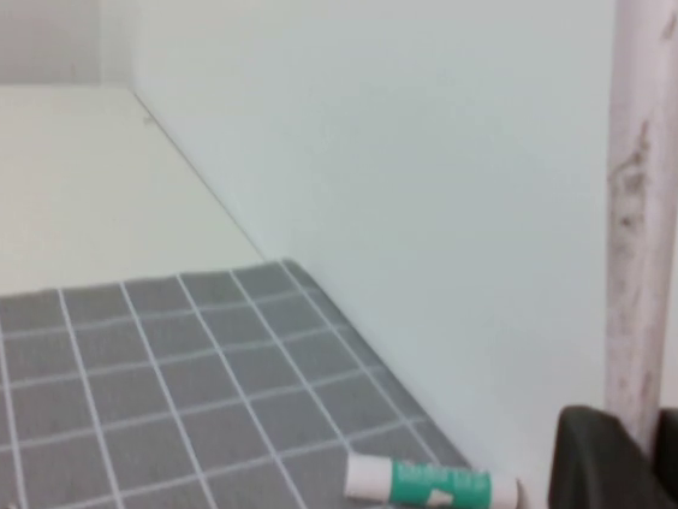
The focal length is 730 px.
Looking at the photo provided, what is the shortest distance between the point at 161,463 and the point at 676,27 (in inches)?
12.67

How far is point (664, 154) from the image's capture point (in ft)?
0.330

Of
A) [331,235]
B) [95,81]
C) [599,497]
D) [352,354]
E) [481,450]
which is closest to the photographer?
[599,497]

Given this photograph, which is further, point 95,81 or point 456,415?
point 95,81

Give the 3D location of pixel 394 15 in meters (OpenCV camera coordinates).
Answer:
(0.030, -0.127, 0.391)

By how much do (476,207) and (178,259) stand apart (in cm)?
28.0

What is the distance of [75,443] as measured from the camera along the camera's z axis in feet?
1.192

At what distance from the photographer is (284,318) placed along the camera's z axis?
487mm

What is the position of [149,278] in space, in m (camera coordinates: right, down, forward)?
(-0.133, 0.017, 0.512)

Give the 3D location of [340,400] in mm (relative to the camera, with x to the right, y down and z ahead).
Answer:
(1, 84, 418)

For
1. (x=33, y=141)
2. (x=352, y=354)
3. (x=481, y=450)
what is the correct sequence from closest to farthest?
(x=481, y=450) → (x=352, y=354) → (x=33, y=141)

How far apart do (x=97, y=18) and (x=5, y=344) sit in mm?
657

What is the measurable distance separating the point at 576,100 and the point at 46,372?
31.1cm

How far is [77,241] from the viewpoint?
56.9 centimetres

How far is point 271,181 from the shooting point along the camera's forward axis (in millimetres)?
571

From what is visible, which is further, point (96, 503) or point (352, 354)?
point (352, 354)

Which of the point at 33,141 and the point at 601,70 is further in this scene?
the point at 33,141

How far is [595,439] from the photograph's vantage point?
0.102 m

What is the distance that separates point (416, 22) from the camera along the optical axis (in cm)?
37.6

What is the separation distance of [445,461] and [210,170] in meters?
0.399

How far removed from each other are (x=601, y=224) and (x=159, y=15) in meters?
0.596

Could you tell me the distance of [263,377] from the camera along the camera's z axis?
427 millimetres

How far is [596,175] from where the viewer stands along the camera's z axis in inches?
11.38
